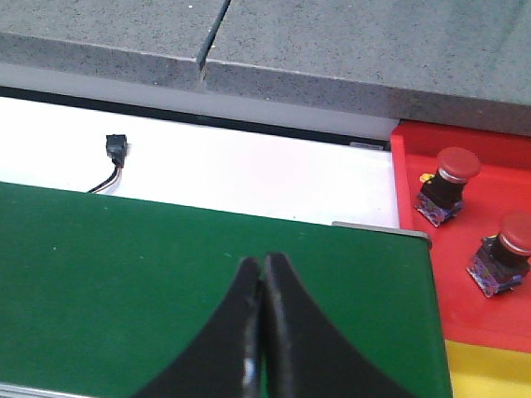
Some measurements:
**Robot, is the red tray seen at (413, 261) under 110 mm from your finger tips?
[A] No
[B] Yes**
A

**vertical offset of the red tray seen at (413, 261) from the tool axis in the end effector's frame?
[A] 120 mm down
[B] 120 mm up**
A

